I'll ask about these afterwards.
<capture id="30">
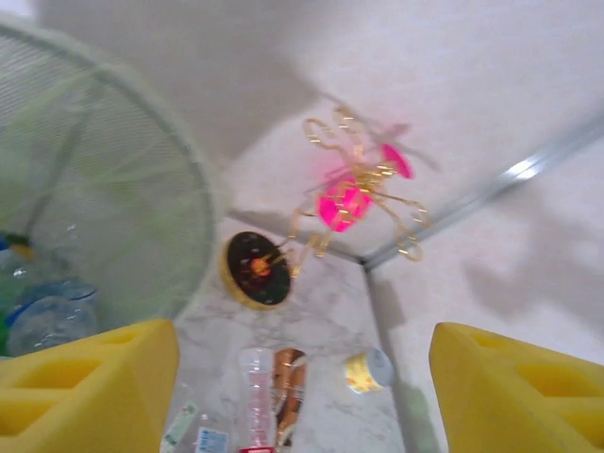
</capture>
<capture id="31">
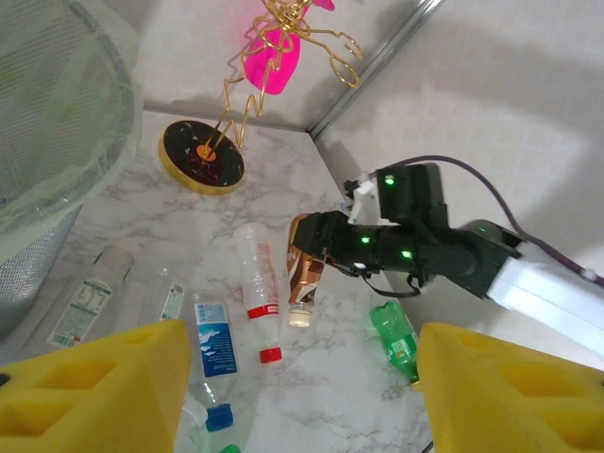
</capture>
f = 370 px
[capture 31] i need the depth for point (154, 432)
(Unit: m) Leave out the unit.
0.075
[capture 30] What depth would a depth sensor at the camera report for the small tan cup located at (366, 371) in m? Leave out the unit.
0.682
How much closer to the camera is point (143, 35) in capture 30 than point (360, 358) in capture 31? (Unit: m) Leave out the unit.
0.184
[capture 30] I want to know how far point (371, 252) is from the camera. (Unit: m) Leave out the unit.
0.985
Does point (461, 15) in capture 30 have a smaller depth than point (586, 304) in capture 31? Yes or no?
No
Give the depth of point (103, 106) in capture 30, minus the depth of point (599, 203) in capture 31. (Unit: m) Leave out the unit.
-0.256
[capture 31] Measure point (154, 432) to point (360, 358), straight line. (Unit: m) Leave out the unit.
0.606
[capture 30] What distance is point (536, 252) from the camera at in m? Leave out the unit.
0.711
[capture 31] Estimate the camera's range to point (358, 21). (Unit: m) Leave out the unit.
0.724
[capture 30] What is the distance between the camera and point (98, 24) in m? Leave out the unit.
0.434
